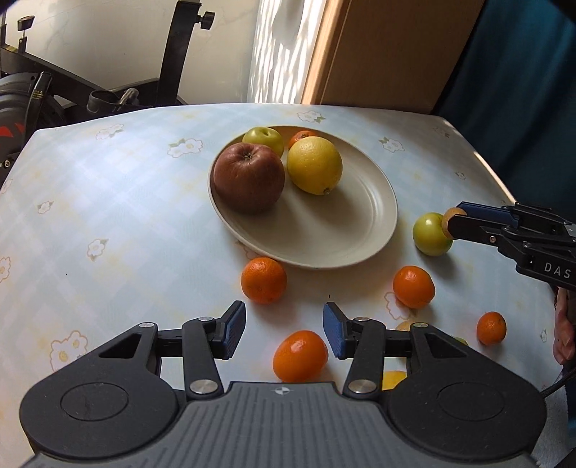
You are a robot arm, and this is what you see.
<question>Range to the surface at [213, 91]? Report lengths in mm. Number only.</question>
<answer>940</answer>
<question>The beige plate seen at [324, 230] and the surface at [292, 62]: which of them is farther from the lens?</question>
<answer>surface at [292, 62]</answer>
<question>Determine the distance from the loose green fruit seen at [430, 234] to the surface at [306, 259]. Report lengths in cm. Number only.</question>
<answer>13.4</answer>
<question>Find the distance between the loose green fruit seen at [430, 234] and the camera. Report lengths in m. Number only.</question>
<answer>0.250</answer>
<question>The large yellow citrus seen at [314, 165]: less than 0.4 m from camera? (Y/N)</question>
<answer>Y</answer>
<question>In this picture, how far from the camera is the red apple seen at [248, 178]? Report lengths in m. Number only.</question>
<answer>0.216</answer>
